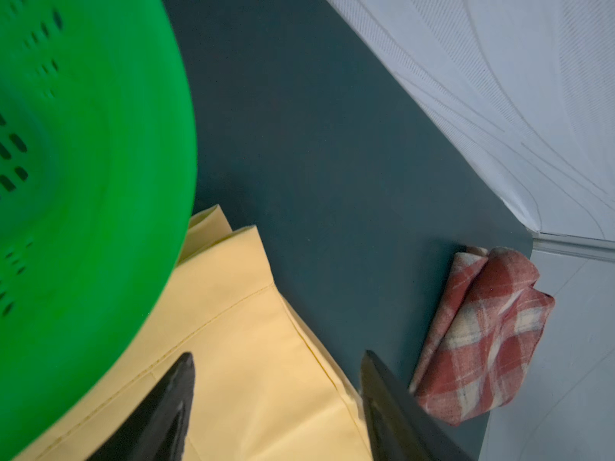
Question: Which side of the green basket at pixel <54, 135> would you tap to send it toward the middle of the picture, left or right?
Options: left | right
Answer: left

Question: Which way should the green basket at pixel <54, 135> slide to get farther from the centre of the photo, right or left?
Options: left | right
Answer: left

